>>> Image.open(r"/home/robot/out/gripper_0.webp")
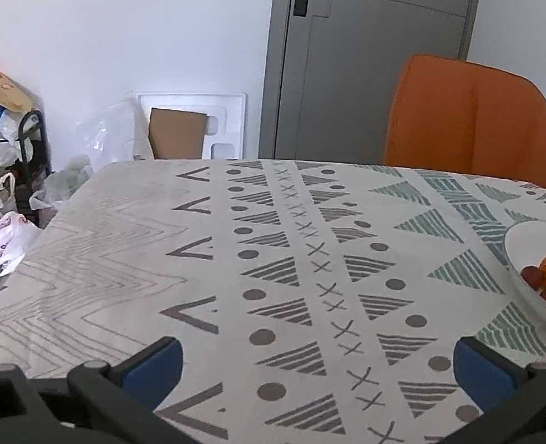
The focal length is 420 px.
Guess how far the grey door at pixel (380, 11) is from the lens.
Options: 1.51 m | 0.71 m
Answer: 1.51 m
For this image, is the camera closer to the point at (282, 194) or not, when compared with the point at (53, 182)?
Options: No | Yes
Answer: Yes
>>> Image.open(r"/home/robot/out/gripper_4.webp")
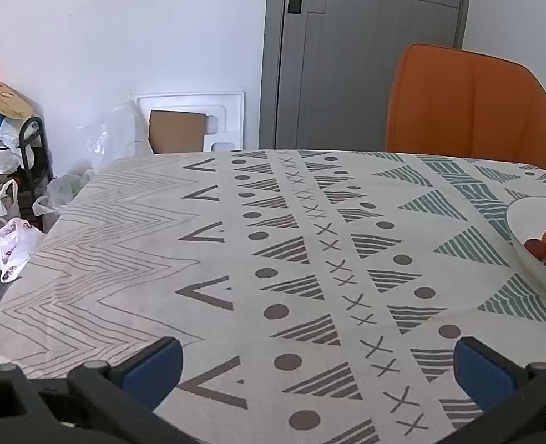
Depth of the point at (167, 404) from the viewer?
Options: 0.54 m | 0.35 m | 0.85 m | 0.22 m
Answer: 0.22 m
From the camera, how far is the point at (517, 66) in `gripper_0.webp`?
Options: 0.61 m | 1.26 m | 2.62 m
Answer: 1.26 m
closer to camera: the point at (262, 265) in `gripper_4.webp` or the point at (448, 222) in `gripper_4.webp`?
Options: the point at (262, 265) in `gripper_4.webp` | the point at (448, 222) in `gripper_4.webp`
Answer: the point at (262, 265) in `gripper_4.webp`
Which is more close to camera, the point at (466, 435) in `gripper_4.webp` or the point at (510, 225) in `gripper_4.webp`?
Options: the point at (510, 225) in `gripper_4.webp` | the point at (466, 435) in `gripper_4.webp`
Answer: the point at (466, 435) in `gripper_4.webp`
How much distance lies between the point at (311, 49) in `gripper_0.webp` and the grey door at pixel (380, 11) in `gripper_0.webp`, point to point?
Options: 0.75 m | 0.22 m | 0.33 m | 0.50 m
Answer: 0.33 m
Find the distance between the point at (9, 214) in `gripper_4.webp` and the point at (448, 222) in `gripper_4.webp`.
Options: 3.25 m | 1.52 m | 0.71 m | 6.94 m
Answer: 1.52 m
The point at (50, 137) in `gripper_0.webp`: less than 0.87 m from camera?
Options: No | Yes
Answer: No
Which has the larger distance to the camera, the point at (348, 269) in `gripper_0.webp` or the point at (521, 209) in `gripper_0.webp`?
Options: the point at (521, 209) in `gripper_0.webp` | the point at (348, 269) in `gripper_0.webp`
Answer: the point at (521, 209) in `gripper_0.webp`
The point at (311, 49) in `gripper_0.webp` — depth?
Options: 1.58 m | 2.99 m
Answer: 1.58 m
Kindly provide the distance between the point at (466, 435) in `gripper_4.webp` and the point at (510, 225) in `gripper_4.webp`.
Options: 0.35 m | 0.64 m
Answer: 0.35 m
